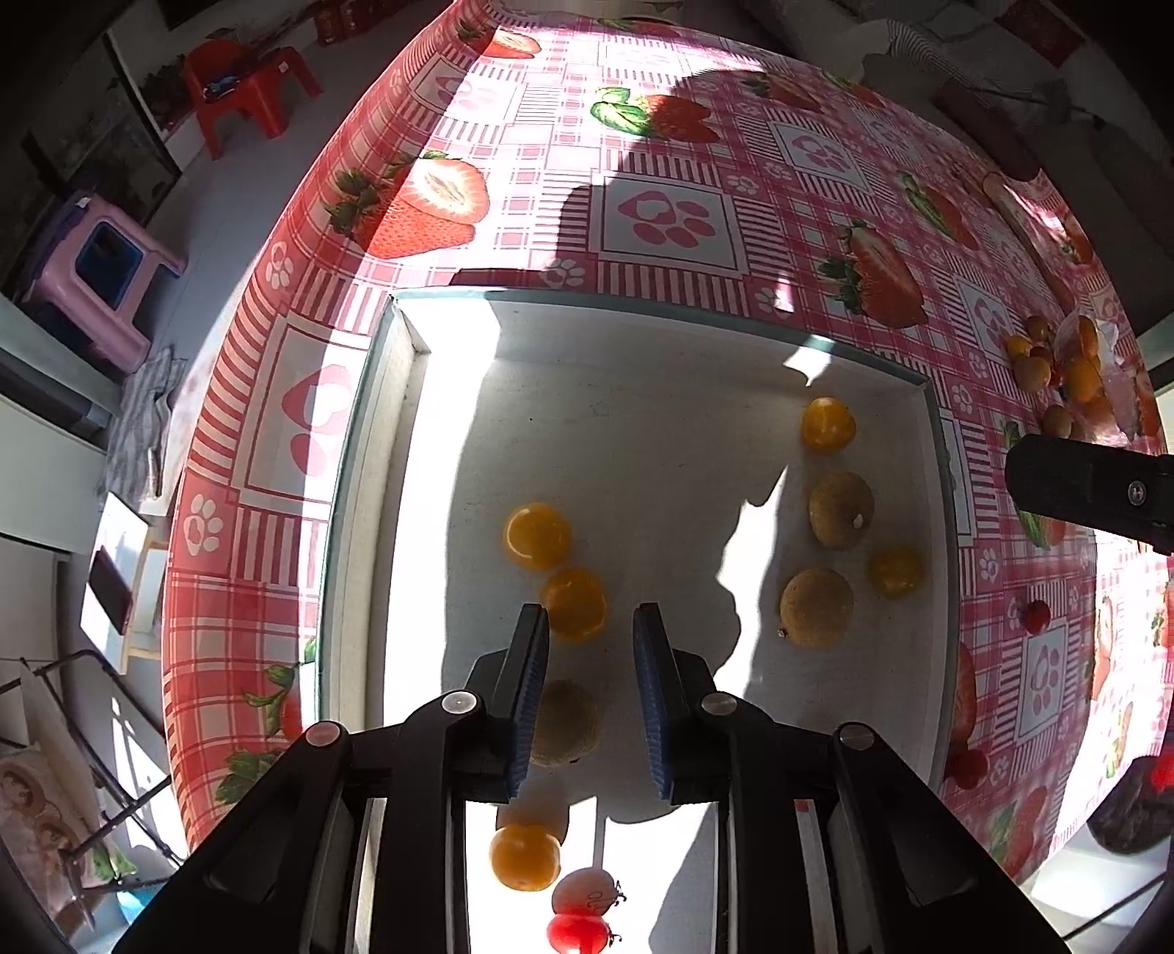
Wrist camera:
> Measured from the camera, what are the coordinates of the yellow fruits along x right, y down, z forward? Please use cm.
-1.5, 1.0, 13.2
